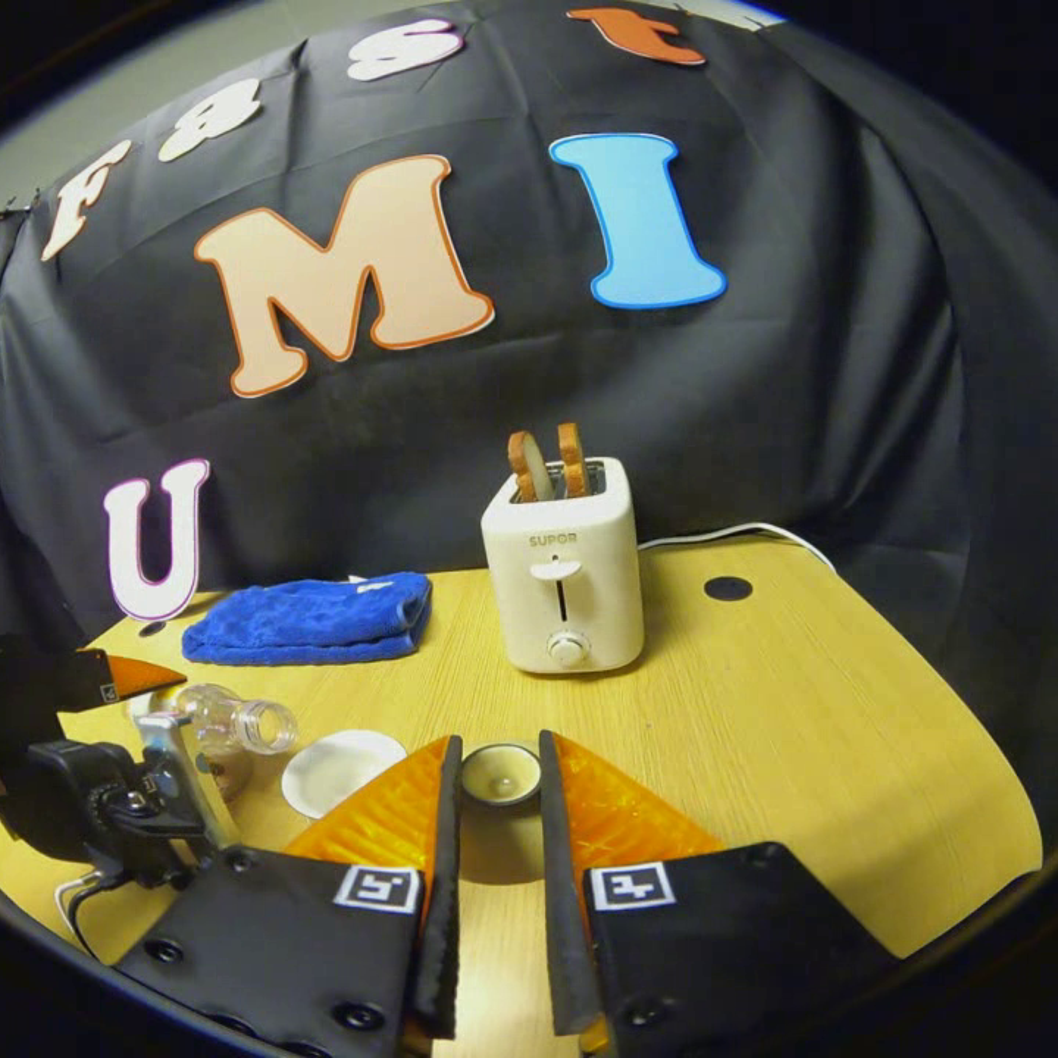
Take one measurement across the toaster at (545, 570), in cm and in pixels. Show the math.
Physical size ~ 11.5 cm
Endpoints: (492, 577), (636, 559)
Size in pixels = sqrt((636 - 492)**2 + (577 - 559)**2) = 145 px
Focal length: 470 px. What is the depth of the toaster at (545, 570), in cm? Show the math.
Distance from the camera = focal length * physical size / size in pixels = 470 * 11.5 / 145 = 37.3 cm
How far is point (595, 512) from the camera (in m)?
0.34
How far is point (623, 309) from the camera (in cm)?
48.1
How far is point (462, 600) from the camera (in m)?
0.59
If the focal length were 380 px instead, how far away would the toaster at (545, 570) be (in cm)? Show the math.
Distance from the camera = focal length * physical size / size in pixels = 380 * 11.5 / 145 = 30.1 cm
